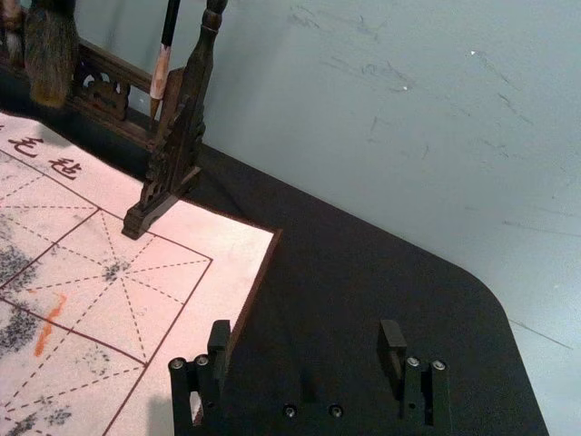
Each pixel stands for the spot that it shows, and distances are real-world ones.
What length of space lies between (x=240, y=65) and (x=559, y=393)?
24.18 inches

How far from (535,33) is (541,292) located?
29.4 cm

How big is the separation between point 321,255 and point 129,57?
299mm

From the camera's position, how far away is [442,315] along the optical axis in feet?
1.146

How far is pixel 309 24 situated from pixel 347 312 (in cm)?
26.6

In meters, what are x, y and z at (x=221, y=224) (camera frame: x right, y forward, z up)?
(-0.061, 0.324, -0.006)

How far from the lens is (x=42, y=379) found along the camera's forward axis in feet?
0.623

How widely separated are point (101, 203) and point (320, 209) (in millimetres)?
221

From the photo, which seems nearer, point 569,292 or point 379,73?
point 379,73

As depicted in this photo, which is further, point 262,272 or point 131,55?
point 131,55

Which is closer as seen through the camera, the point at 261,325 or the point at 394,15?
the point at 261,325

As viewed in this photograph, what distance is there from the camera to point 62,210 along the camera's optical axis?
270 mm

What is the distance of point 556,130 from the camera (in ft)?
1.096

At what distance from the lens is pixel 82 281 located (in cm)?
23.7

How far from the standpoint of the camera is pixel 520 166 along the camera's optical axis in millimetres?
358

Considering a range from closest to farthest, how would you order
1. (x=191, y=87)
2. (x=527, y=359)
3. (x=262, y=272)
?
(x=191, y=87) < (x=262, y=272) < (x=527, y=359)

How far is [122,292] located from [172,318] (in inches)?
1.52

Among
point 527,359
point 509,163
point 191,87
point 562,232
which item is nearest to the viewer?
point 191,87

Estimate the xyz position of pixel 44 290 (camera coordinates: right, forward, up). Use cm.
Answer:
(-15.4, 22.3, -4.6)

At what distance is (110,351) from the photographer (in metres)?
0.211

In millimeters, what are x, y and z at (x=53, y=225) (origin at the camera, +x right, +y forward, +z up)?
(-171, 258, -6)

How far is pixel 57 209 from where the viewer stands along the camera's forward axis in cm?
26.9

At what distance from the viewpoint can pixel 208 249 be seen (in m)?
0.298
